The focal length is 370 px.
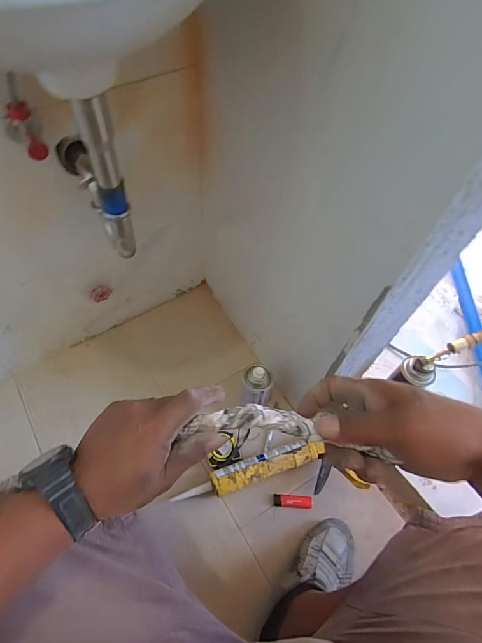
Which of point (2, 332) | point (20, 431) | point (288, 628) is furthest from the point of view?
point (20, 431)

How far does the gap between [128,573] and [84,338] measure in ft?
2.225

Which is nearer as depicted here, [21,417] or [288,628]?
[288,628]

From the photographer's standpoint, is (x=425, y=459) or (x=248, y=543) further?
(x=248, y=543)

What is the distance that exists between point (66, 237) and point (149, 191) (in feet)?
0.645

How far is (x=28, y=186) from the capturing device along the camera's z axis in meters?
0.650

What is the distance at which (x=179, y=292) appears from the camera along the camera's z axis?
103.2cm

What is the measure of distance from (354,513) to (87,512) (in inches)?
24.81

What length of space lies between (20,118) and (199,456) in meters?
0.506

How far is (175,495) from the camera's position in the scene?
0.738 meters

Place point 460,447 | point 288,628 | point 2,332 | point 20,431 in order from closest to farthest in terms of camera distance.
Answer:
1. point 460,447
2. point 288,628
3. point 2,332
4. point 20,431

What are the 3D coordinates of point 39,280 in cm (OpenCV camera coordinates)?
(-42.0, -8.3, 74.5)

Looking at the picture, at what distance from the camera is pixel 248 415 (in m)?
0.310

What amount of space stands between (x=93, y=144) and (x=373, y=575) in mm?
643

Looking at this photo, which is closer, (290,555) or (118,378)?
(290,555)

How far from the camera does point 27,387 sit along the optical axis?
862mm

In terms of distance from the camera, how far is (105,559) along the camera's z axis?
370 mm

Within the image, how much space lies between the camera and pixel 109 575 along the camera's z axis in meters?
0.359

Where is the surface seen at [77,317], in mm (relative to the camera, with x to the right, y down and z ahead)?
(-395, -9, 866)

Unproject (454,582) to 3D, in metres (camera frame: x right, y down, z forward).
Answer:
(0.237, 0.291, 0.411)

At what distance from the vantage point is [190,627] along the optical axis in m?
0.375

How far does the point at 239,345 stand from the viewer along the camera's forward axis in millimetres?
947

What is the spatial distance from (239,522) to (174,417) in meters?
0.584
